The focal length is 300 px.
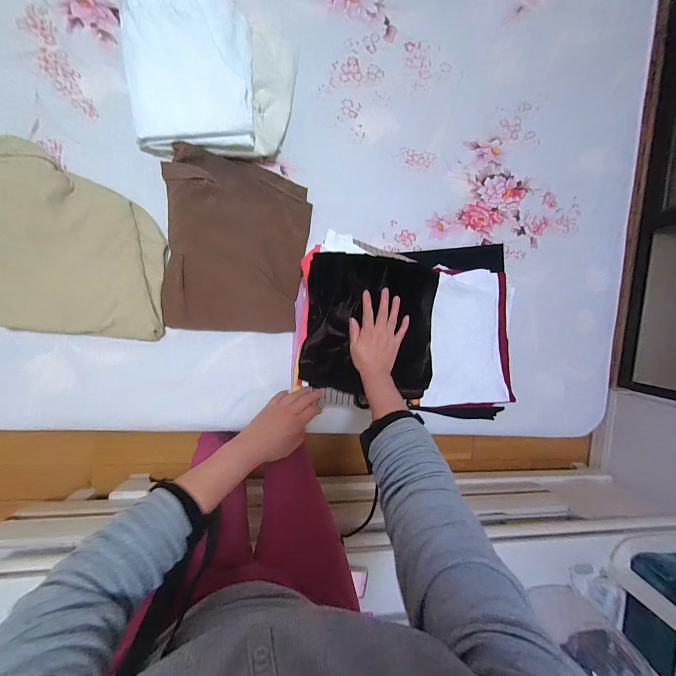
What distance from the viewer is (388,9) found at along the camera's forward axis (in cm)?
68.8

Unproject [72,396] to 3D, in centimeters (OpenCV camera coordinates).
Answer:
(-56.7, 12.5, 65.1)

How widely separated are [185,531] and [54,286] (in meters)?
0.564

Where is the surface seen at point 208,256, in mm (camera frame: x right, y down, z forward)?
(-272, -170, 638)

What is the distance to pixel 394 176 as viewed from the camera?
718mm

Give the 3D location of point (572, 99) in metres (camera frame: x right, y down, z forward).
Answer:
(0.562, -0.573, 0.730)

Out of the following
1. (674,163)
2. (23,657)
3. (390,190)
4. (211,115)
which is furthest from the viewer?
(674,163)

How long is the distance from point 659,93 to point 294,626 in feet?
7.128

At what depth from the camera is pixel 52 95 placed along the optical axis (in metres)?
0.603

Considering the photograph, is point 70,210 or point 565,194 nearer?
point 70,210

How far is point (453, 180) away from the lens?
2.416 ft

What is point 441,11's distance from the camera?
2.308 ft

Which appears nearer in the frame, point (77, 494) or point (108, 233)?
point (108, 233)

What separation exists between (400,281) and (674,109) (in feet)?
5.463

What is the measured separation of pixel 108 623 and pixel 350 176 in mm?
793

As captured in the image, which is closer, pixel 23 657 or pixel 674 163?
pixel 23 657

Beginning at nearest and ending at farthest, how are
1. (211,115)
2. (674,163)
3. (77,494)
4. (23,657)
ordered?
(23,657) → (211,115) → (77,494) → (674,163)

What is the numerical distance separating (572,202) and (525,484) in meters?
1.034

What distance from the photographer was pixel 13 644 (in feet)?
0.698

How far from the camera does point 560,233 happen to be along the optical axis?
785 millimetres

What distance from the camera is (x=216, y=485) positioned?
380 mm

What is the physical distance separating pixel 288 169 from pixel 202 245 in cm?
25.8

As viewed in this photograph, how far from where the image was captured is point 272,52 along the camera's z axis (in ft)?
2.102
